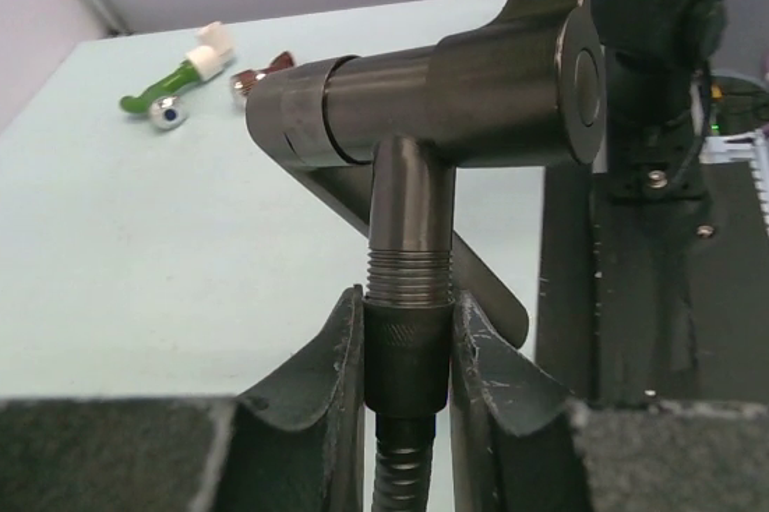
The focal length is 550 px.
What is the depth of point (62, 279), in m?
0.519
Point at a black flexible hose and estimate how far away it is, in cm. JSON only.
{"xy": [404, 438], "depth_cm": 12.4}
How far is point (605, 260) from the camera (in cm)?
39.8
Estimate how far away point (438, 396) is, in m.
0.124
